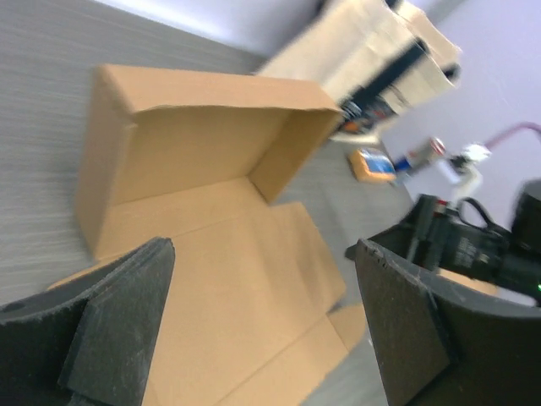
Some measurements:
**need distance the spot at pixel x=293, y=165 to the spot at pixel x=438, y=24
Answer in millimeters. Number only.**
627

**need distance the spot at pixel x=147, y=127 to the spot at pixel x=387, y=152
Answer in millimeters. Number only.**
674

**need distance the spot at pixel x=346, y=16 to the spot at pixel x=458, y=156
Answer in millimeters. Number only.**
319

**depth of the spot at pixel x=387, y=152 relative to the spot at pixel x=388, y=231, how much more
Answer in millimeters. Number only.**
461

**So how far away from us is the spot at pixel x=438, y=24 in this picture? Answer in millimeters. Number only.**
785

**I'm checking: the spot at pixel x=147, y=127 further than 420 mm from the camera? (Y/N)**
N

